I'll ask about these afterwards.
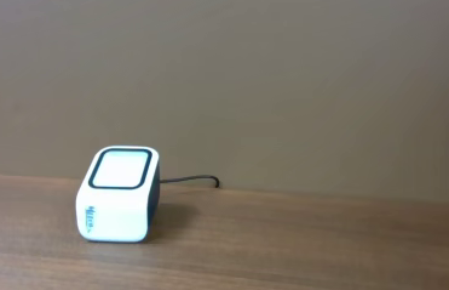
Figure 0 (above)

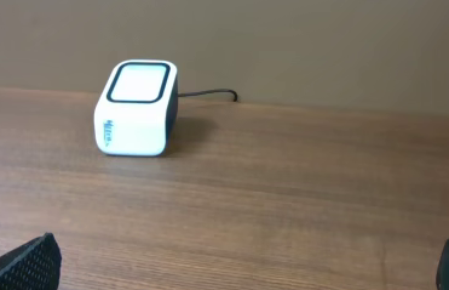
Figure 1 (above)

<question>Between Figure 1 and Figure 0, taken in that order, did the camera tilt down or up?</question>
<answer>Up.</answer>
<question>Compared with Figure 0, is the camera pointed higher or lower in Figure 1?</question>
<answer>Lower.</answer>
